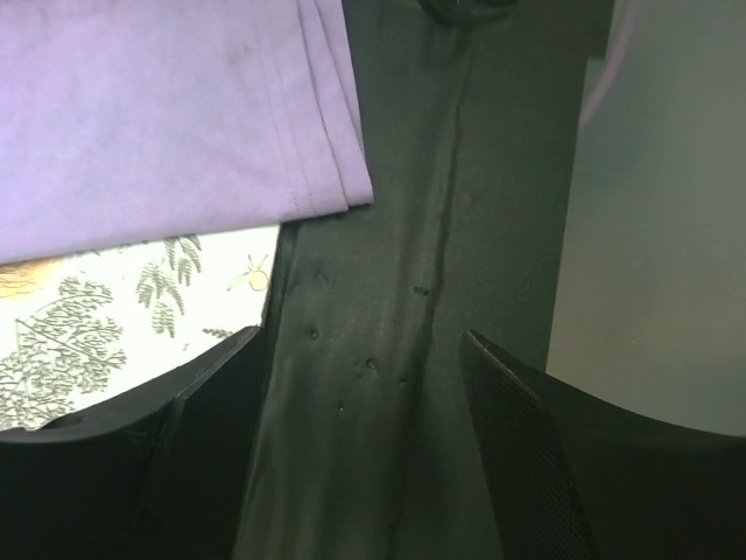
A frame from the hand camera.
remaining TCP advance to the black strip at (441, 245)?
Around 0.058 metres to go.
Which direction and how far sideways to align the fingertips with the black strip at (441, 245)?
It comes to 0.034 metres to the right.
